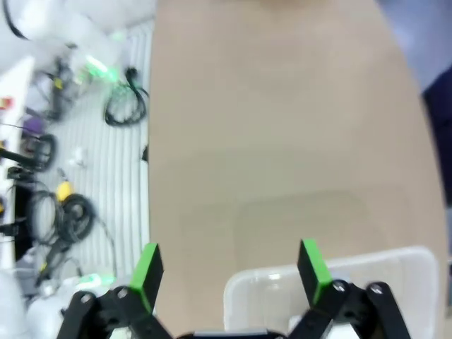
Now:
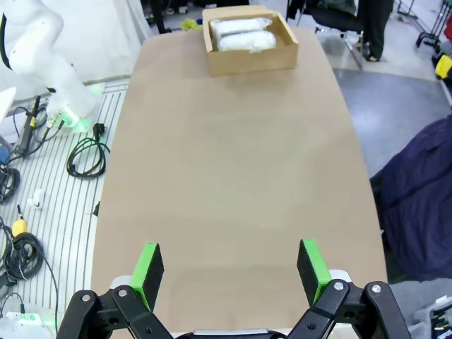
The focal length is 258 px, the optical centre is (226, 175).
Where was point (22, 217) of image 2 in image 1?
[66, 180]
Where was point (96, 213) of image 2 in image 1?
[145, 159]
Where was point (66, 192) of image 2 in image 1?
[109, 144]
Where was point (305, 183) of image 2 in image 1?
[361, 103]
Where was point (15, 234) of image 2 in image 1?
[62, 198]
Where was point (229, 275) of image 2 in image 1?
[294, 205]
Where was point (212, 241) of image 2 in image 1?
[274, 170]
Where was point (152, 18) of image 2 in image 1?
out of view
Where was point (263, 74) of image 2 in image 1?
out of view
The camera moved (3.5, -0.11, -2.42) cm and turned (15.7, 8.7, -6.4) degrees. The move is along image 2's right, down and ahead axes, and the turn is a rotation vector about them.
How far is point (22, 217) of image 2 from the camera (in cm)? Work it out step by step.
Match in image 1: (66, 180)
Lens distortion: too large to triangulate
Estimated depth ≈ 65.8 cm
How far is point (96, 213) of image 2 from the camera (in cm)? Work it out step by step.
Match in image 1: (145, 159)
Lens distortion: too large to triangulate
Estimated depth ≈ 63.8 cm
